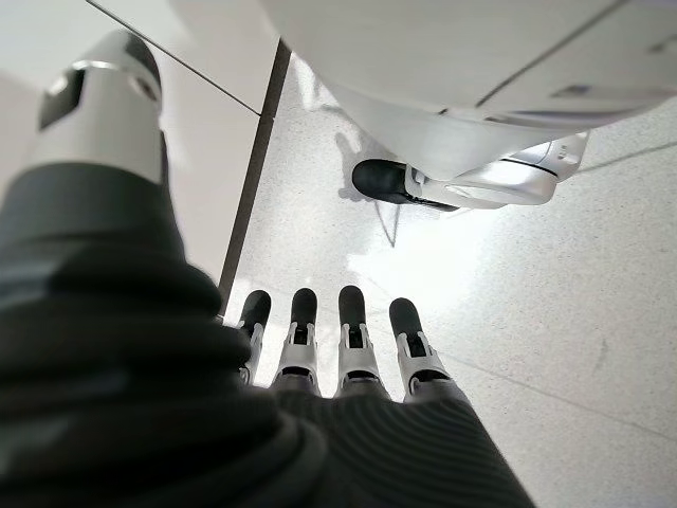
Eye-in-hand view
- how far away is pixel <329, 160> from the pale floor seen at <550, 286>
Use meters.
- Roughly 0.420 m in a straight line.
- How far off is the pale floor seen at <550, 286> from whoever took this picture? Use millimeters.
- Roughly 547 mm from the viewpoint.
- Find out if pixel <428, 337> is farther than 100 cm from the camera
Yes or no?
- no
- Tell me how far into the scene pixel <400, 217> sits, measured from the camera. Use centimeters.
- About 58.5 cm from the camera.
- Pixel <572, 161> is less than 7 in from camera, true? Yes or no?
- no
